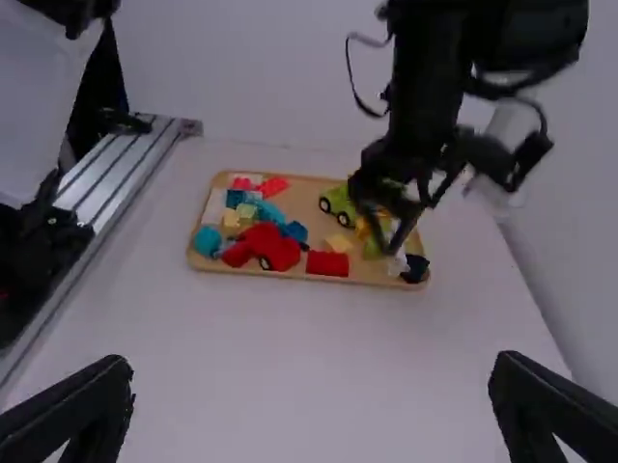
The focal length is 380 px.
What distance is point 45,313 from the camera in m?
0.452

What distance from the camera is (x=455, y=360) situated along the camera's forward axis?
0.497 m

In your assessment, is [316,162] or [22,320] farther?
[316,162]

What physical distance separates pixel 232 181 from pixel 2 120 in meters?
0.431

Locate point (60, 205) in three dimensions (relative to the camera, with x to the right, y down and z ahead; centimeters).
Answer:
(-39.0, -4.7, 58.6)

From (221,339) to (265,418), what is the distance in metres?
0.115

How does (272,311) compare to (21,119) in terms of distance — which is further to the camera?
(272,311)

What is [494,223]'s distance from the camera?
2.416 feet

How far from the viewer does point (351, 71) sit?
75.7cm

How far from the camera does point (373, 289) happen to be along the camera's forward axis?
0.572 metres

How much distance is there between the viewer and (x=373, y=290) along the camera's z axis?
572 millimetres

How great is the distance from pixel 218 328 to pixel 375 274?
0.249 m

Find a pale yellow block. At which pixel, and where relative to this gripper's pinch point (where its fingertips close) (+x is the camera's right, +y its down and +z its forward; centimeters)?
[337,242], offset (4.3, -2.4, 51.7)

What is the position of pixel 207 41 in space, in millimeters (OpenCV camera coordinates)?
(-201, -379, 733)

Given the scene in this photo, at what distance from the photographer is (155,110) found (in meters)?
0.830

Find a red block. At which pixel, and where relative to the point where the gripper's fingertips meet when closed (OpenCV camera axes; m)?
(329,263), offset (0.029, 0.007, 0.477)

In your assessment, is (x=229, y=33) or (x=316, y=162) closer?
(x=229, y=33)

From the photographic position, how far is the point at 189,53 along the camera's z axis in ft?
2.459

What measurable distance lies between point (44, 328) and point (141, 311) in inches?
4.27
